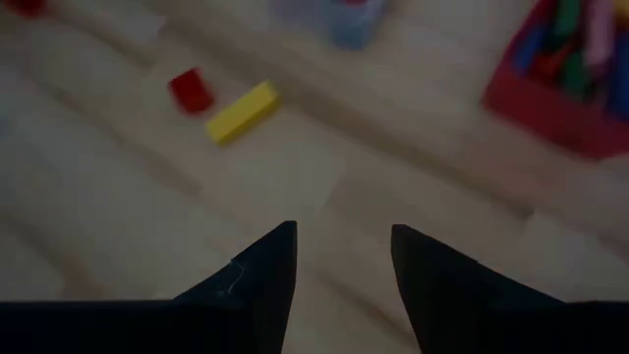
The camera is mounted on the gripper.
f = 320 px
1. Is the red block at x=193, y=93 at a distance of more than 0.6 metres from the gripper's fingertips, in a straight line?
No
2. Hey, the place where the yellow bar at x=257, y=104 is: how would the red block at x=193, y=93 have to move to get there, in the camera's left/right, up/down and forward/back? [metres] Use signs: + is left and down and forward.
-0.062, +0.011, -0.002
